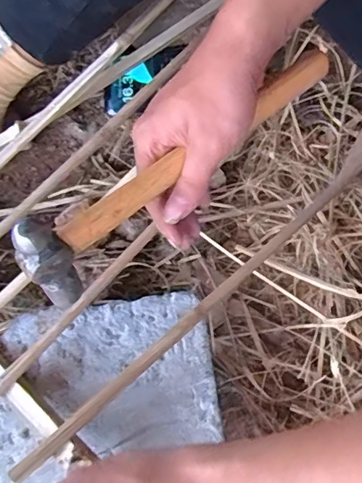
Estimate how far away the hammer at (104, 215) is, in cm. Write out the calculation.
Edges: (45, 294), (315, 49)
Real span across the line of sight ≈ 25.4 cm
Span in pixels = √((315 − 45)² + (294 − 49)²) = 365 px
Focal length ≈ 480 px
Distance from the camera = focal length × real span ÷ span in pixels = 480 × 25.4 ÷ 365 = 33.4 cm
